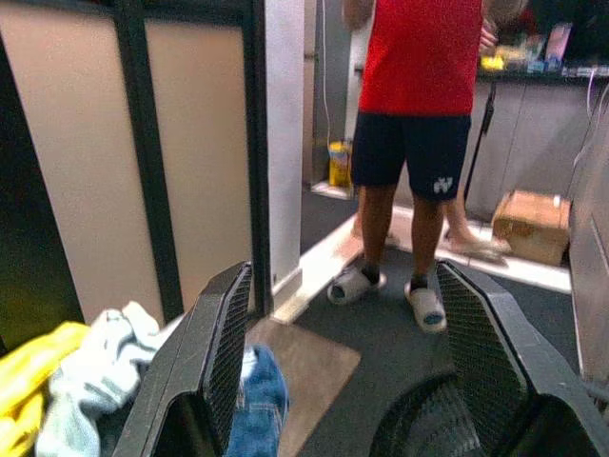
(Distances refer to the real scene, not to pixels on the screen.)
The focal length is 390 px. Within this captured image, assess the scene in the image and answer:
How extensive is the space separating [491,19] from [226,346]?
123.3 cm

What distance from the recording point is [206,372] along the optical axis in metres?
0.072

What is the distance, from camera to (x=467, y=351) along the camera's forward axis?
9.2cm

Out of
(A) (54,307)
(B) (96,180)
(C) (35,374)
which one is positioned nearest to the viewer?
(C) (35,374)

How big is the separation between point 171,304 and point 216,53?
2.124 feet

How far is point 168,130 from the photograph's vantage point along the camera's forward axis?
894 mm

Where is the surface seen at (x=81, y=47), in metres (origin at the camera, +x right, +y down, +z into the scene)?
(-0.413, -0.332, 0.706)

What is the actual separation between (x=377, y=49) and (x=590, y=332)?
1.060 metres

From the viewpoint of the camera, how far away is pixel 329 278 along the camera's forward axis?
157.5 cm

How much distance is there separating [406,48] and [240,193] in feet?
2.027

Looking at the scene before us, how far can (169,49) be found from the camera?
0.846 meters

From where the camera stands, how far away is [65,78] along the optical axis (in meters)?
0.697

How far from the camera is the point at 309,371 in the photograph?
1.123 m

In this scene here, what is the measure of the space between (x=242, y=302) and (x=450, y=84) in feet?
3.708

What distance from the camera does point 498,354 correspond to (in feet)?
0.252

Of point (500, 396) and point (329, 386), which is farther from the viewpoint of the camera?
point (329, 386)

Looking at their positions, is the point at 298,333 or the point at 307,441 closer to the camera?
the point at 307,441

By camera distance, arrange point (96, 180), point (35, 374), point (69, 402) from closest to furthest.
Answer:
point (69, 402)
point (35, 374)
point (96, 180)

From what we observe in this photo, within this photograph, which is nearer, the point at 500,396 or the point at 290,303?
the point at 500,396

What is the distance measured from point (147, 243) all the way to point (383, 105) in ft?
2.522

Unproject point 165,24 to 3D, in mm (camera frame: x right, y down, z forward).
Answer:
(-300, -436, 822)

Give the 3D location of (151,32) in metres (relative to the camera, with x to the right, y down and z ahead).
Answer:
(-0.322, -0.409, 0.805)

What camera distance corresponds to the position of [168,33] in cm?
83.5
